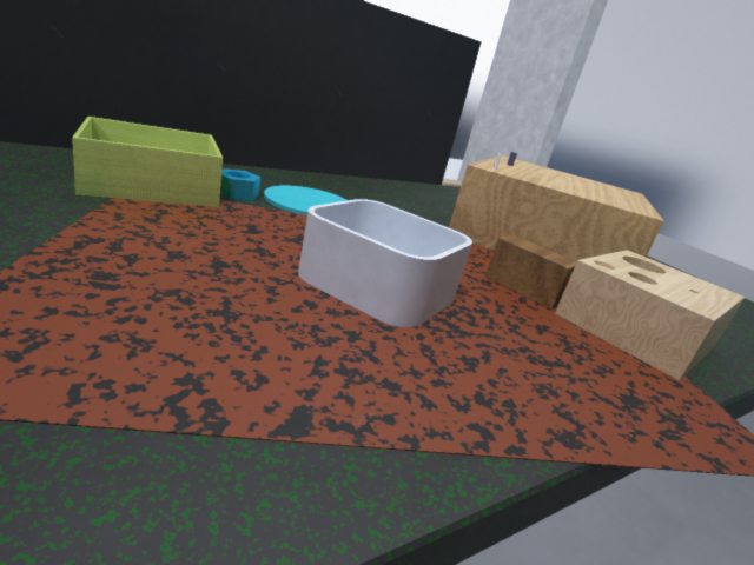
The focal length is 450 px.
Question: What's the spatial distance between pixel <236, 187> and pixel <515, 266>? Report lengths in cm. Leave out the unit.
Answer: 27.6

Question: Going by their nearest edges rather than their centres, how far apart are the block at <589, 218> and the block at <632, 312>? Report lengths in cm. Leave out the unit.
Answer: 2.4

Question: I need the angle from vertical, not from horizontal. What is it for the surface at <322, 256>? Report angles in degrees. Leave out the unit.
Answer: 0

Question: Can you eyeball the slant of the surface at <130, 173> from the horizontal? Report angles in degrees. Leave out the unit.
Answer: 90

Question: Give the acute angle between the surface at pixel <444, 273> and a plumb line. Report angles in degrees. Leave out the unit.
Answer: 0

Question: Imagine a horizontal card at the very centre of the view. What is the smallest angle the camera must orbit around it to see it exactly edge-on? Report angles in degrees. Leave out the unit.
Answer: 24

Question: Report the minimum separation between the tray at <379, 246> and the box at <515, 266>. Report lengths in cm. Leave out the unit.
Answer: 6.4

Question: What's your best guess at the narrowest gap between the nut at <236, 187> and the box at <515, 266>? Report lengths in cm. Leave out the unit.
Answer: 24.3

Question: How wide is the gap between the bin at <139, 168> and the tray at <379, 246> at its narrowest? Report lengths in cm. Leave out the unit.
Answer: 13.1

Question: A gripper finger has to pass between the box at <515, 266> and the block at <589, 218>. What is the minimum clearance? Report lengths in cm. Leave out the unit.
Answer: 6.8

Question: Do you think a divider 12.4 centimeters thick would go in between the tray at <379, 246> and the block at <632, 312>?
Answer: no

